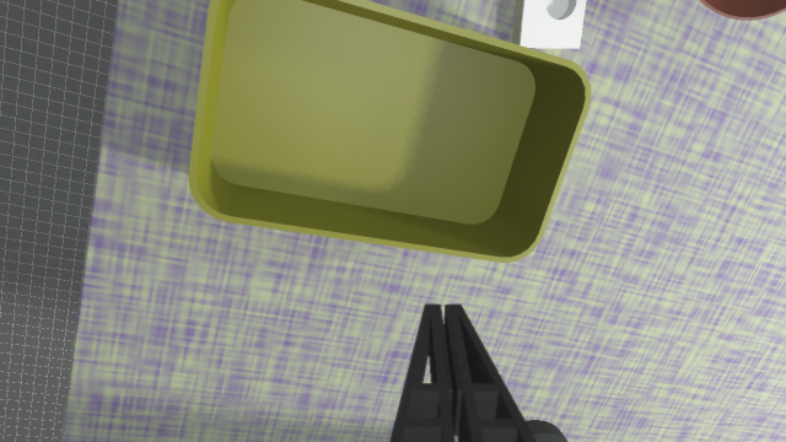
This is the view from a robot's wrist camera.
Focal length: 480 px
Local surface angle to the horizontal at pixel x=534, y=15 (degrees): 0
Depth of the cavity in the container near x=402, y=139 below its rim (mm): 60
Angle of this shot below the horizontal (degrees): 66
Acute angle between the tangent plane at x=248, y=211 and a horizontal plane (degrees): 90
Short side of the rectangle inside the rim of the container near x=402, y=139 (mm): 119
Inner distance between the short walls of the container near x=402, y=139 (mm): 206
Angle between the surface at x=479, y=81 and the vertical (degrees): 90
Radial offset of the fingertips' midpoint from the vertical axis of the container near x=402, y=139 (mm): 32
